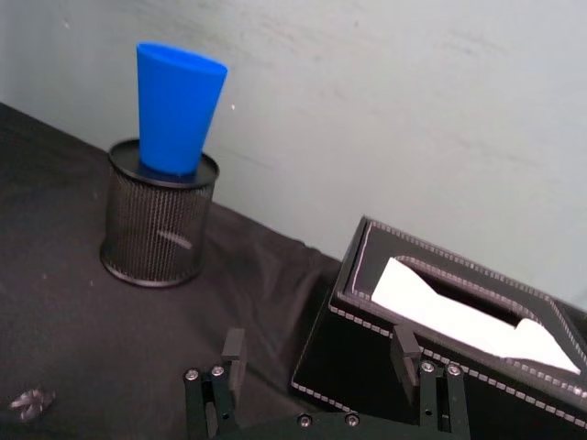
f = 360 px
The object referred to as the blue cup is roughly 9 cm long.
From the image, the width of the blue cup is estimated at 5 cm.
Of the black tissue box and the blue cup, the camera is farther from the blue cup.
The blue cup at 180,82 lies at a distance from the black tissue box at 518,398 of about 27 cm.
